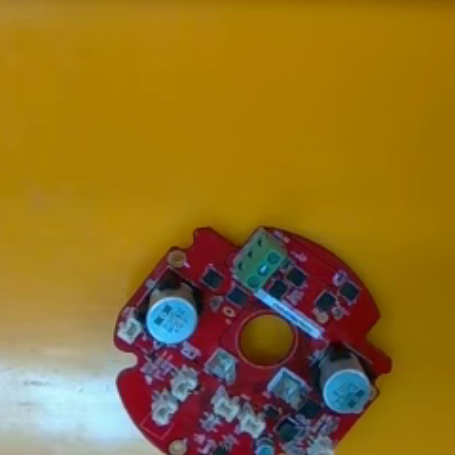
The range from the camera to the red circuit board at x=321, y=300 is 25.2 centimetres.
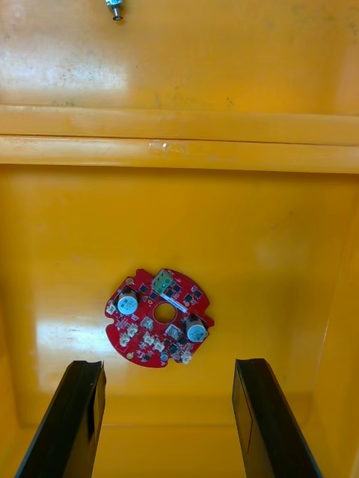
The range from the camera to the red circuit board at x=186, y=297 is 25.3 centimetres.
